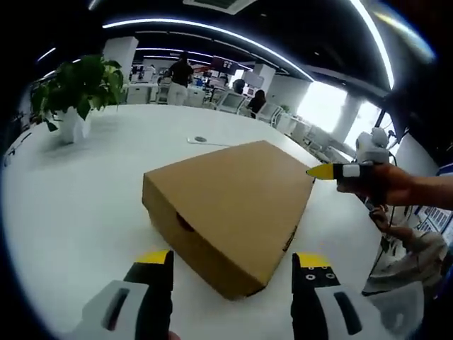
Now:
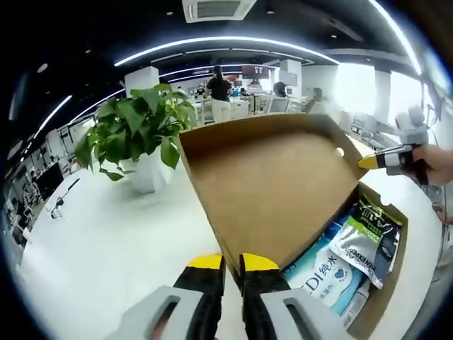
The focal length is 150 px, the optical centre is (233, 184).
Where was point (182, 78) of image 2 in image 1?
[157, 57]
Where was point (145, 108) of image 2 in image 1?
[80, 69]
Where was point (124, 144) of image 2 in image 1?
[60, 95]
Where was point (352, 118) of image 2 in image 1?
[307, 131]
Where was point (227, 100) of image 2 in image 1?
[185, 85]
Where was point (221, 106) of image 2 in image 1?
[178, 90]
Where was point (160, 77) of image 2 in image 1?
[137, 50]
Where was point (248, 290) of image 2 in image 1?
on the gripper
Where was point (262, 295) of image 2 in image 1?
on the gripper
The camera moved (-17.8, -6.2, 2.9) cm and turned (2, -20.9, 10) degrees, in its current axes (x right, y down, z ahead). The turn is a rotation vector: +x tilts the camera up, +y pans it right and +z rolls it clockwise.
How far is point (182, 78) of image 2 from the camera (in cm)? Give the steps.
Match in image 1: (157, 57)
Lens distortion: too large to triangulate
Depth by eye ≈ 464.1 cm
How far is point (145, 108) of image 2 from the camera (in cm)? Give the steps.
Match in image 1: (80, 69)
Lens distortion: too large to triangulate
Depth by eye ≈ 23.8 cm
